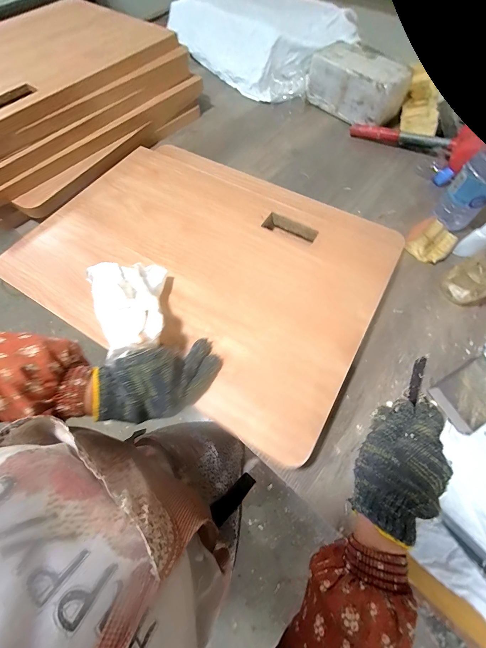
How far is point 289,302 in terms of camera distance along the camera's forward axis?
15.75 inches

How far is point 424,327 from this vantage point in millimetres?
435

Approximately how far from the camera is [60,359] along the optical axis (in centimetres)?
28.2

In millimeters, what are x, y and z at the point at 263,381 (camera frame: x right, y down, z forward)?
(27, 76, 353)

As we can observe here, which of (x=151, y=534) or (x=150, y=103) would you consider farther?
(x=150, y=103)

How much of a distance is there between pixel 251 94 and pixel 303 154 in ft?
0.939

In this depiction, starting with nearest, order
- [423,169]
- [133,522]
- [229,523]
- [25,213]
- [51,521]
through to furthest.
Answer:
[51,521] < [133,522] < [229,523] < [25,213] < [423,169]

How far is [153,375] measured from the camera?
0.298 metres

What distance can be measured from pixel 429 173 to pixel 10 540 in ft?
2.731

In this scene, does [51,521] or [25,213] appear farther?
[25,213]

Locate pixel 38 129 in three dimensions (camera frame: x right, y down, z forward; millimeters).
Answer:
(-379, -359, 489)

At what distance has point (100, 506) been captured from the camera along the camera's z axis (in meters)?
0.210

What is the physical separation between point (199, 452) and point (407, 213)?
2.108ft

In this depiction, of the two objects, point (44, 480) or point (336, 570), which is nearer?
point (44, 480)

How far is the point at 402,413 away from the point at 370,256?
0.850 ft

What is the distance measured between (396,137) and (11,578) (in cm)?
88.5

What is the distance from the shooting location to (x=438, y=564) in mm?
314

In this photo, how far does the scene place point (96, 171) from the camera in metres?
0.560

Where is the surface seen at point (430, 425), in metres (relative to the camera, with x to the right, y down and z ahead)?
(0.180, 0.097, 0.254)

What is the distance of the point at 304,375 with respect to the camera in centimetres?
35.2

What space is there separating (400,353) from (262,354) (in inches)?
8.96

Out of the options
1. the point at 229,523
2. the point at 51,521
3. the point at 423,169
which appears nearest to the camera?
the point at 51,521

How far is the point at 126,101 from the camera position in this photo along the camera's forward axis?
0.563 meters
